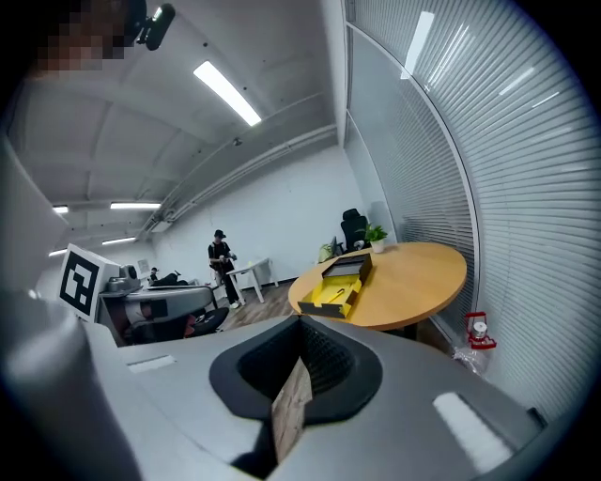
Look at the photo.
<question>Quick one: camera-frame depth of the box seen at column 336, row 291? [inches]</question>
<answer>24.6 inches.</answer>
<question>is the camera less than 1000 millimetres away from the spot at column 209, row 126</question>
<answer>No.</answer>
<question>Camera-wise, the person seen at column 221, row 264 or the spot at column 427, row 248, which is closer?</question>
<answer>The spot at column 427, row 248.</answer>
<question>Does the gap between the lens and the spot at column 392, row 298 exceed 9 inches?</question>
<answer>Yes.</answer>
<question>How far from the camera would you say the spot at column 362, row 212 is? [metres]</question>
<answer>2.785 metres.</answer>
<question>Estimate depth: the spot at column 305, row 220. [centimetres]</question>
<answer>310.9 centimetres.</answer>
